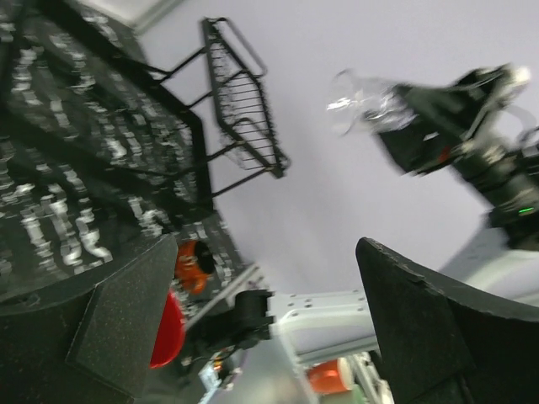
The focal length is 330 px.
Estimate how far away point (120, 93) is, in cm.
69.6
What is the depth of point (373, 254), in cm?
13.1
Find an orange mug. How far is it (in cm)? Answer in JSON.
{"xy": [195, 264], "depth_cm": 59.2}
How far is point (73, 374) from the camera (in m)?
0.074
